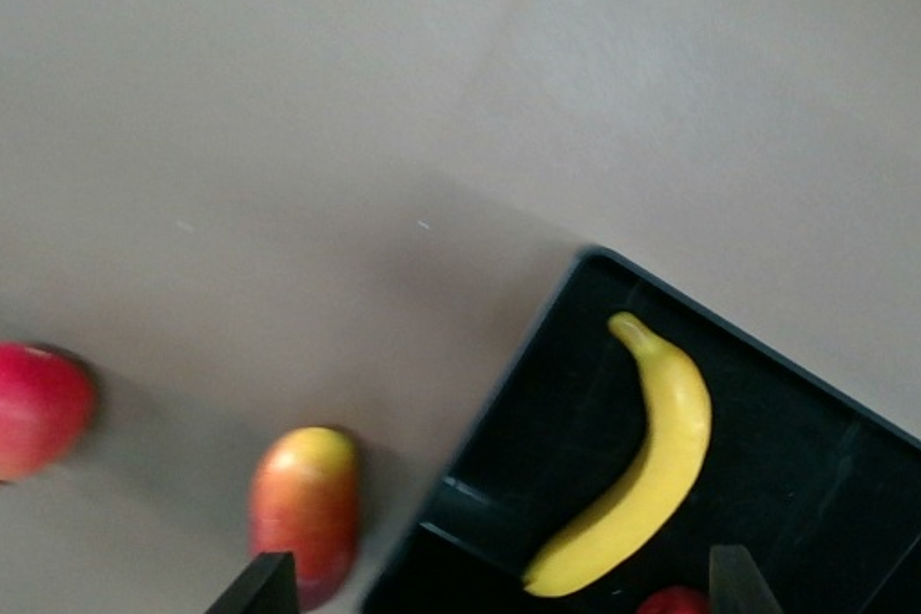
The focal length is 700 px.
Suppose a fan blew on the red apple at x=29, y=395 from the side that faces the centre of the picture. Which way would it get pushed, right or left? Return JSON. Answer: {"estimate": "left"}
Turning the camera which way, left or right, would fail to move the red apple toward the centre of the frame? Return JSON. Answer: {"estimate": "right"}
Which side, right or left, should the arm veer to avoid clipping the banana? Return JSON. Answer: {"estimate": "left"}
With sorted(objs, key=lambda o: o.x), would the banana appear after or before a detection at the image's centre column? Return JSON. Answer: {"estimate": "after"}
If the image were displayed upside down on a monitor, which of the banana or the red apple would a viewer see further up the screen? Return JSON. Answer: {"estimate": "the banana"}
